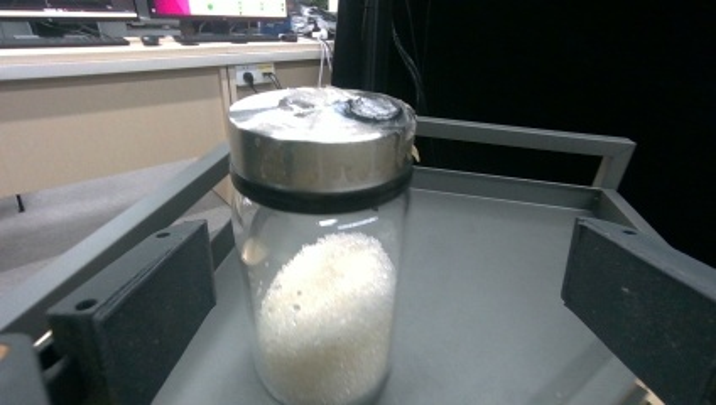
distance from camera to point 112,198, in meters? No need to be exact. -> 1.66 meters
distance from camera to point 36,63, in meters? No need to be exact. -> 1.03 meters
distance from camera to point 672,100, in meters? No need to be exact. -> 0.71 meters
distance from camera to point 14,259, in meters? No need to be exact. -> 1.27 meters
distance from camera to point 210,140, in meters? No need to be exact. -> 1.39 meters
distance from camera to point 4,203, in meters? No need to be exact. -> 1.57 meters
